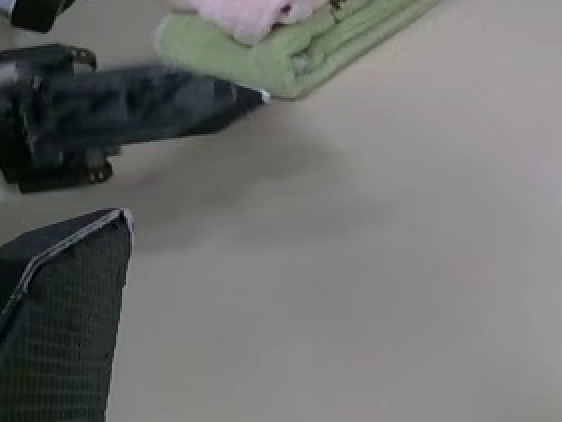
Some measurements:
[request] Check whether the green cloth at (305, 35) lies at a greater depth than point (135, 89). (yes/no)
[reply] Yes.
